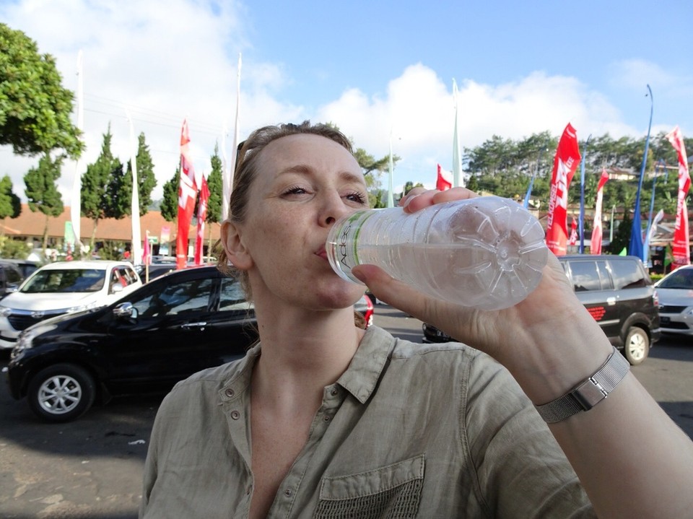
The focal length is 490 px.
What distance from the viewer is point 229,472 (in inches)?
54.7

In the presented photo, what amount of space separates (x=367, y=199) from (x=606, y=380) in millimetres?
947

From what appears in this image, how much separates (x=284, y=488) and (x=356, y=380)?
1.09 ft

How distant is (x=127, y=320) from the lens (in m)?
6.22

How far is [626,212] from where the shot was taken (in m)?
31.7

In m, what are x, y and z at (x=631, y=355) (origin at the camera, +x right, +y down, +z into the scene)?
(5.17, 1.74, 8.84)

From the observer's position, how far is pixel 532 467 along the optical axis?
1.01m

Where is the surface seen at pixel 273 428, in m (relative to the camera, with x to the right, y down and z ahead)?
(-0.22, 0.52, 1.50)

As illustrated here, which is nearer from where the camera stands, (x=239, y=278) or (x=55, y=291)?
(x=239, y=278)

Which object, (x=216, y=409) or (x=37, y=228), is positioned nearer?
(x=216, y=409)

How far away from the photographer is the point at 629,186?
4947cm

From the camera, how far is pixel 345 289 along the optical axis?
1345 mm

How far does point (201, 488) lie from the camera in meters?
1.38

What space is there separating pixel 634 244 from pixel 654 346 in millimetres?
4912

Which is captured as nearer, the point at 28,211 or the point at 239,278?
the point at 239,278

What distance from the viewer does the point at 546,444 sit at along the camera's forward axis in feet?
3.34

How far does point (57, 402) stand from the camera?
6.01 metres

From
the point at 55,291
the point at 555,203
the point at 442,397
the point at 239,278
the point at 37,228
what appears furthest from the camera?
the point at 37,228

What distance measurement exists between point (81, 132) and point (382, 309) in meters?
11.3

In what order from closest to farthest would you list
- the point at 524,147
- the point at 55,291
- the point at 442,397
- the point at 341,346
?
1. the point at 442,397
2. the point at 341,346
3. the point at 55,291
4. the point at 524,147

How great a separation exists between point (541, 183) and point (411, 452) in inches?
2202

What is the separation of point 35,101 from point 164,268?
40.6ft

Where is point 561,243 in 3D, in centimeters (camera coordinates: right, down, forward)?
(515, -38, 1169)
